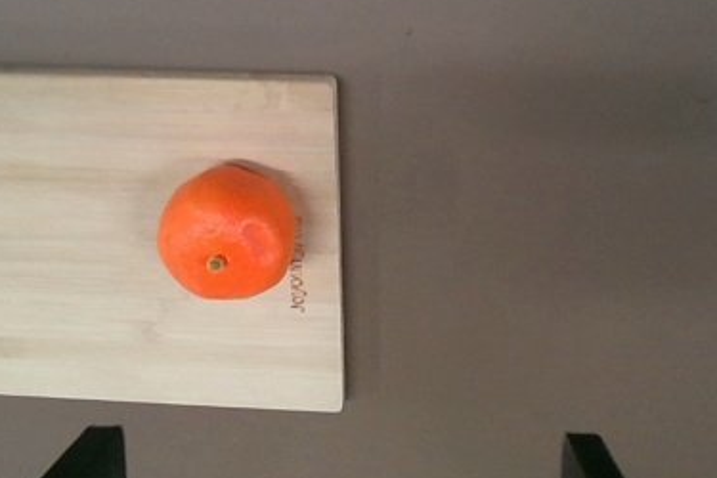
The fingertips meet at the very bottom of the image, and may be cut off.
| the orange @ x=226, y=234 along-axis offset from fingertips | 9 inches. |
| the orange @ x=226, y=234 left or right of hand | Left. |
